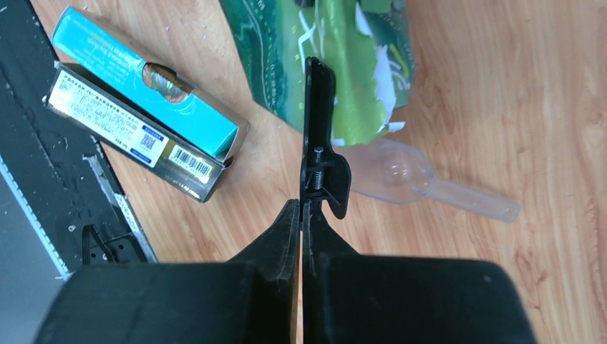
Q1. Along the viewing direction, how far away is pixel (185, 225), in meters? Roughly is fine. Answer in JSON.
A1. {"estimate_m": 0.37}

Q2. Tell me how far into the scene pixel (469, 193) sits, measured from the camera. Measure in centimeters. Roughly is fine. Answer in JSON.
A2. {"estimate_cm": 31}

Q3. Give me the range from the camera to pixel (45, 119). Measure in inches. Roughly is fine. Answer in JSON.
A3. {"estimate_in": 14}

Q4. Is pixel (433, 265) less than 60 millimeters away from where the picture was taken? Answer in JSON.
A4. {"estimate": true}

